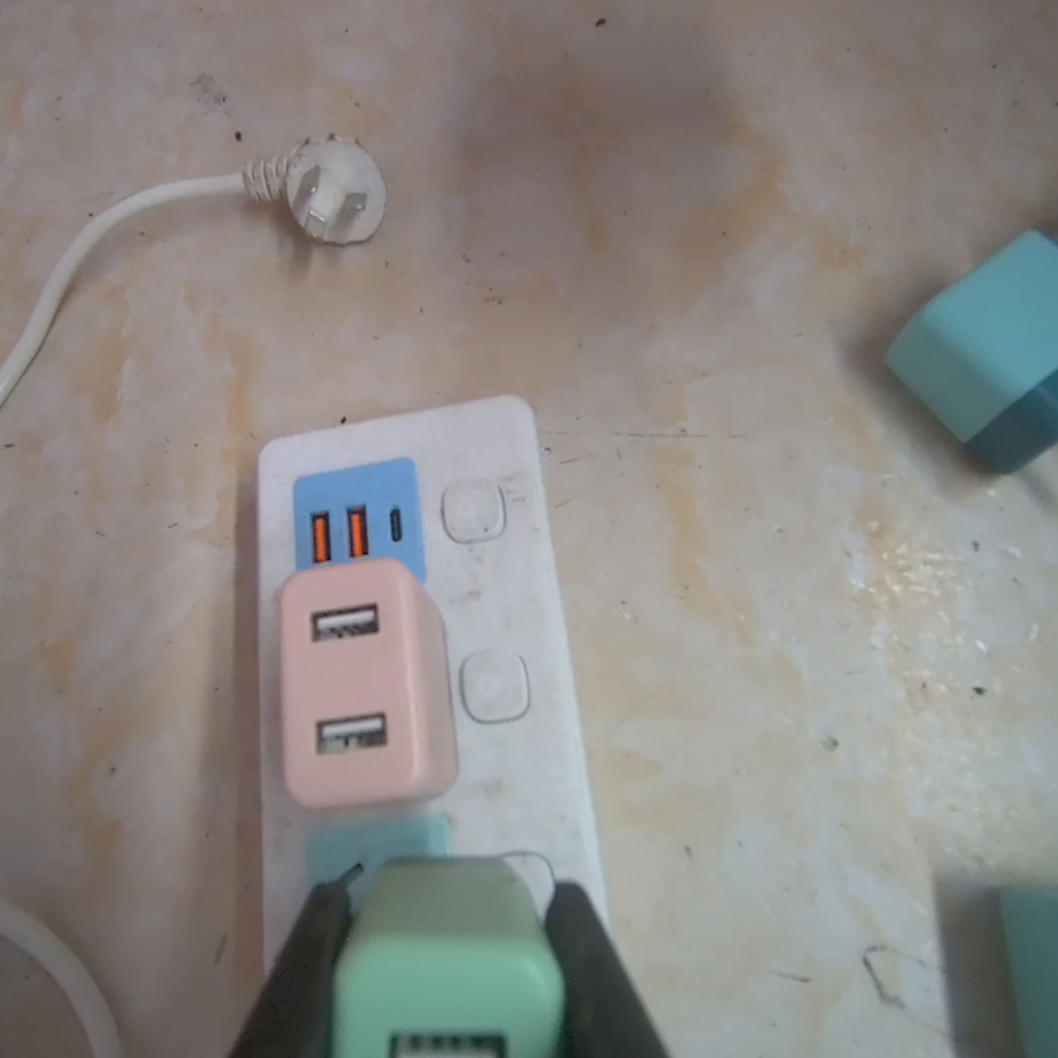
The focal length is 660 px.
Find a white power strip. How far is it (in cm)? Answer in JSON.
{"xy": [516, 806], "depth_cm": 14.7}
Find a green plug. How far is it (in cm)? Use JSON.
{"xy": [451, 984], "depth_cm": 7.0}
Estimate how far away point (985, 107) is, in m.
0.211
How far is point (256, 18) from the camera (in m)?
0.274
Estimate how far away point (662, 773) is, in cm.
17.2
